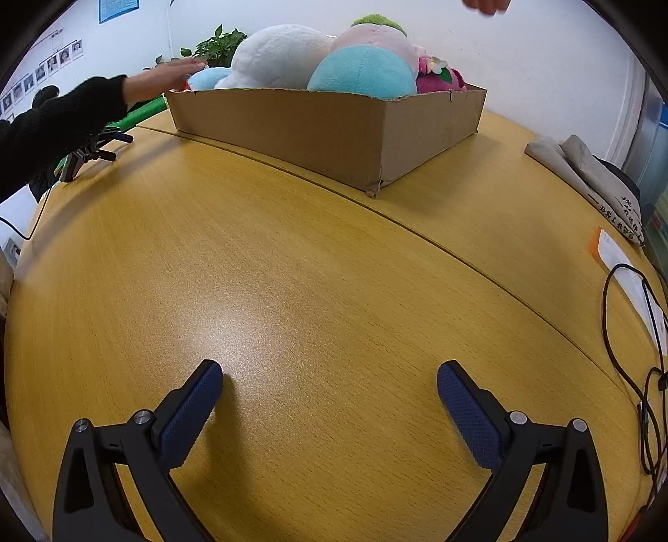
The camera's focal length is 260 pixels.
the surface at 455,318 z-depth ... 0.138 metres
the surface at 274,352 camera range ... 0.128 metres
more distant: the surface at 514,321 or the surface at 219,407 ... The surface at 514,321
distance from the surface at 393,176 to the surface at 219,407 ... 0.219 metres
